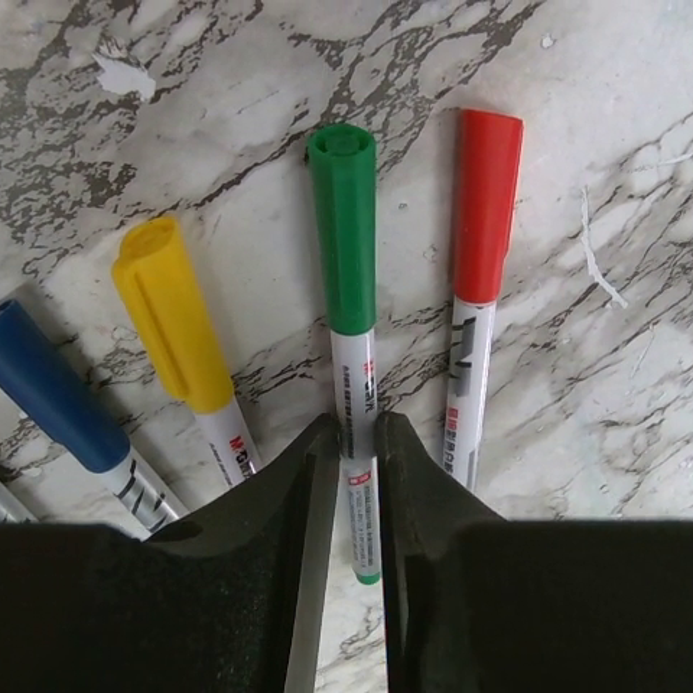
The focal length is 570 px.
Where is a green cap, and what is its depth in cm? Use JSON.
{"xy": [342, 150], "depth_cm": 10.2}
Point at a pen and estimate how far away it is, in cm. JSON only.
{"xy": [6, 342], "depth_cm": 10.2}
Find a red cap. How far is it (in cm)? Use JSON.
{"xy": [490, 136], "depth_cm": 10.8}
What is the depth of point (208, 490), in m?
0.151
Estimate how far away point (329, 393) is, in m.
0.145
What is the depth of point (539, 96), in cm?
11.7
